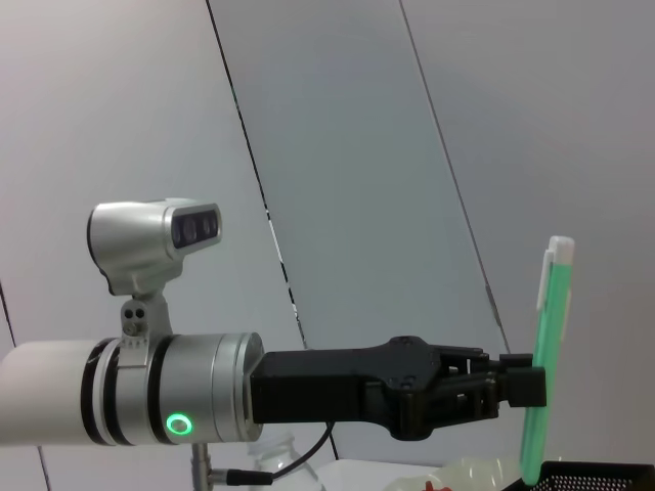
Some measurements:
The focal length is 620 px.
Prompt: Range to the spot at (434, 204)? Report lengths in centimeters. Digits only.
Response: 72.4

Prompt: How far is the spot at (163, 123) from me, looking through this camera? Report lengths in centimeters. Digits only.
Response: 97.0

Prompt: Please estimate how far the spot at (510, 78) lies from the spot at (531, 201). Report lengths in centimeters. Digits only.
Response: 12.2

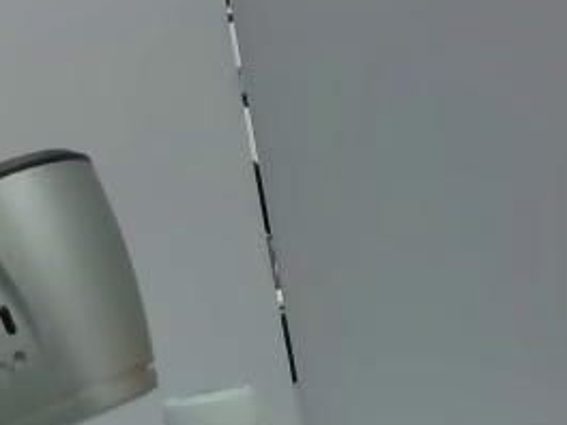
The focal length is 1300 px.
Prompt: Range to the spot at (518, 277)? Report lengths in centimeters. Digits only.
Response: 79.4

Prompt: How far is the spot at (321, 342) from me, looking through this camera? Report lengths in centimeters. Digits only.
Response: 98.1

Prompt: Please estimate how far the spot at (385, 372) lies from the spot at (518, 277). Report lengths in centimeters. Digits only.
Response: 16.0

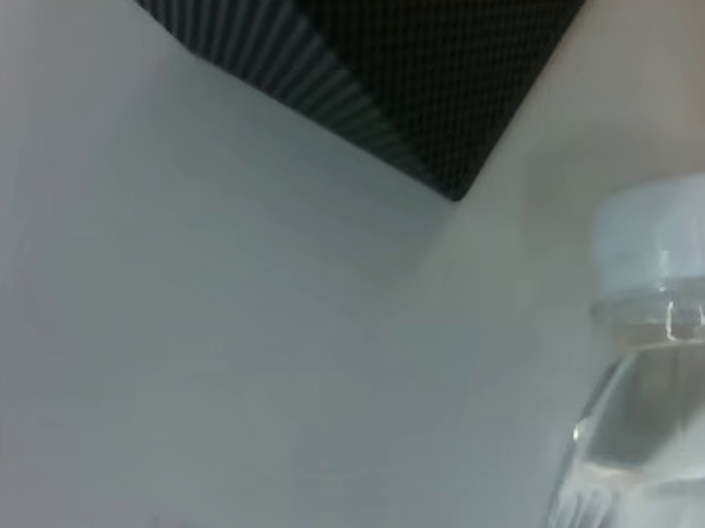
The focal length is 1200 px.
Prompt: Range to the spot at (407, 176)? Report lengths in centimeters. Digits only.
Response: 24.0

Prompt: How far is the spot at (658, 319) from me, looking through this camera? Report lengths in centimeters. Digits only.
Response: 20.4

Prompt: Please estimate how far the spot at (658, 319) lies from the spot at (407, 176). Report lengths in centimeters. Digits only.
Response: 6.1

